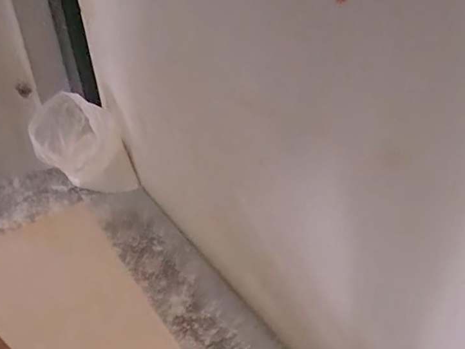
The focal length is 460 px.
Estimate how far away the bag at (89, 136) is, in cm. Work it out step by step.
Edges: (35, 111), (138, 187)
Actual size ≈ 21.6 cm
Size in the image = √((138 - 35)² + (187 - 111)²) = 128 px
Depth = focal length · actual size / size in the image = 460 · 21.6 / 128 = 77.6 cm
